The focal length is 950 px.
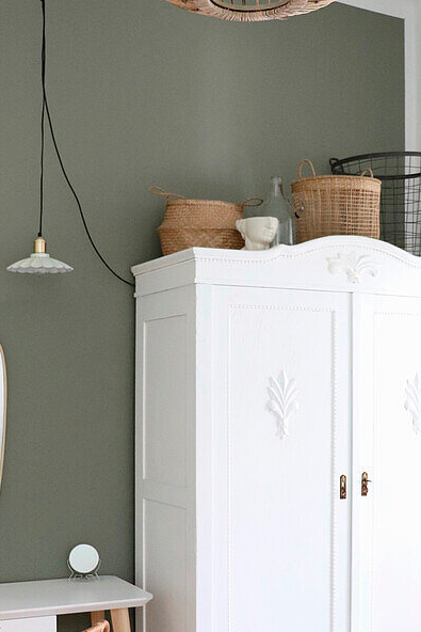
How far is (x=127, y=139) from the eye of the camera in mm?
3752

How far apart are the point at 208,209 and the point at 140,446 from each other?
0.92 metres

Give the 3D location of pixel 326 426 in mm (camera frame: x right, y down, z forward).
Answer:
(411, 390, 3348)

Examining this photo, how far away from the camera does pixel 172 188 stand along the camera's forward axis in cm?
381

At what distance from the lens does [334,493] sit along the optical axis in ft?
11.0

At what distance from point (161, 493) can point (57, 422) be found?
484 mm

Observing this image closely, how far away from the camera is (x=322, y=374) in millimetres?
3353

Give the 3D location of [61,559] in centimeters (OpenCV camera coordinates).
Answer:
(-56, 90, 350)

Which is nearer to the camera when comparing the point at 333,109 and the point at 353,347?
the point at 353,347

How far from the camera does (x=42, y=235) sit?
141 inches

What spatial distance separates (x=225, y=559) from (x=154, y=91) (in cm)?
183

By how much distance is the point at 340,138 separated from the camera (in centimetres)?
417

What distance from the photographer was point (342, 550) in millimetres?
3339

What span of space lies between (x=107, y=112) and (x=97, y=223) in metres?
0.42

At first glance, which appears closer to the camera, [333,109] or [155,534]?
[155,534]

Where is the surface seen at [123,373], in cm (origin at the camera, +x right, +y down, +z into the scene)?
(-33, 22, 367)

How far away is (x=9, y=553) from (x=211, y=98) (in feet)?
6.34

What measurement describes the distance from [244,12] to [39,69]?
1747 millimetres

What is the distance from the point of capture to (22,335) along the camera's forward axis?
352 cm

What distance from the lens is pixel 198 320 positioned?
10.4 feet
